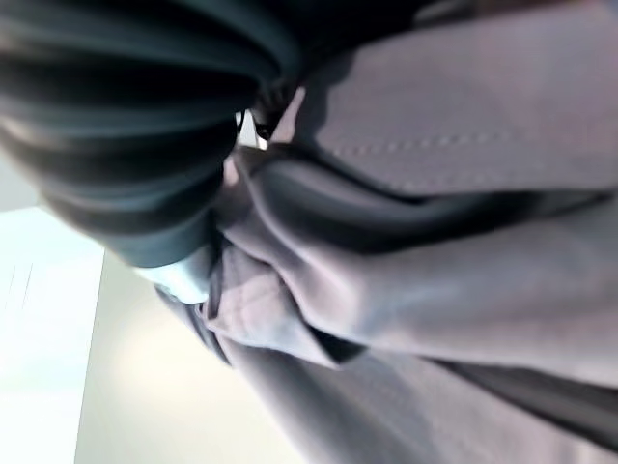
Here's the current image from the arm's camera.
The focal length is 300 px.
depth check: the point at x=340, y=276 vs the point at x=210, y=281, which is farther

The point at x=210, y=281

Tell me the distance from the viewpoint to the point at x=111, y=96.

Approx. 4.8 centimeters

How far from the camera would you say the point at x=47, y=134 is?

Approx. 5.2 centimeters

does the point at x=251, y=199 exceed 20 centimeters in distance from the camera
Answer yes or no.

No

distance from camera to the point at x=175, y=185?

Approx. 6.4 centimeters

